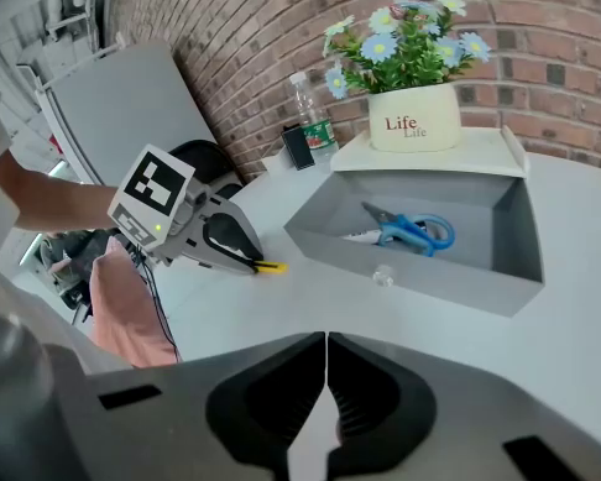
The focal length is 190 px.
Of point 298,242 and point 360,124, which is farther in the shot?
point 360,124

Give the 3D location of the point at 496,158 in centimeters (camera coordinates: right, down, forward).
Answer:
(22.8, -10.1, 13.6)

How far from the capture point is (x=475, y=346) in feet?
0.34

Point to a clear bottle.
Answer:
(303,98)

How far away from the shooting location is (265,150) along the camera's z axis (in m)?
0.78

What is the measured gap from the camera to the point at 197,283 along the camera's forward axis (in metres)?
0.33

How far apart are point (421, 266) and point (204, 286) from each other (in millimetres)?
334

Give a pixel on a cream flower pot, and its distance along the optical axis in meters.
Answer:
(412, 124), 0.185 meters

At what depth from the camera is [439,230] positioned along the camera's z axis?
0.622ft

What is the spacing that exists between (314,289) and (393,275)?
0.10 m

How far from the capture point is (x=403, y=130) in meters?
0.20

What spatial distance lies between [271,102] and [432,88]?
587 millimetres

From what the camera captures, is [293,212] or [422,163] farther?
[293,212]

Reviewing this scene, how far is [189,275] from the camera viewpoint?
14.42 inches

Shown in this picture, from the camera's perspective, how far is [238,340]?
209 mm

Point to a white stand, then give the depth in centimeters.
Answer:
(482,156), 14.9 centimeters

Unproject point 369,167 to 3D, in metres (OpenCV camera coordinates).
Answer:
(0.089, -0.098, 0.225)

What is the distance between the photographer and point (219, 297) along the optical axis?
280 millimetres

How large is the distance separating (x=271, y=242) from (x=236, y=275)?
82 millimetres

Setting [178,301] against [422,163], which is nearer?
[422,163]
